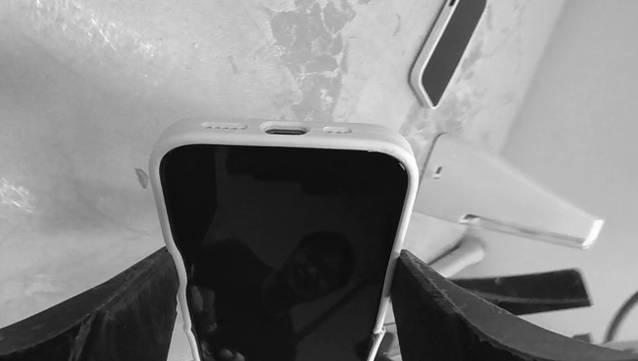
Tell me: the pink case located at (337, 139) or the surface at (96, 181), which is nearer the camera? the pink case located at (337, 139)
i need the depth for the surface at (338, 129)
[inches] 4.4 in
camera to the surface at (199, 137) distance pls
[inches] 4.2 in
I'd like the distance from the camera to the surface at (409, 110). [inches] 18.2 in
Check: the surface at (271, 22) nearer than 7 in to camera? no
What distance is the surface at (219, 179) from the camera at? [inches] 4.5 in
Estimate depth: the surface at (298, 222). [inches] 4.9 in
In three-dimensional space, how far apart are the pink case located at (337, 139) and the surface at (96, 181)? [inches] 6.8 in
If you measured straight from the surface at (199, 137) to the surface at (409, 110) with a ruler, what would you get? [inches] 15.1 in
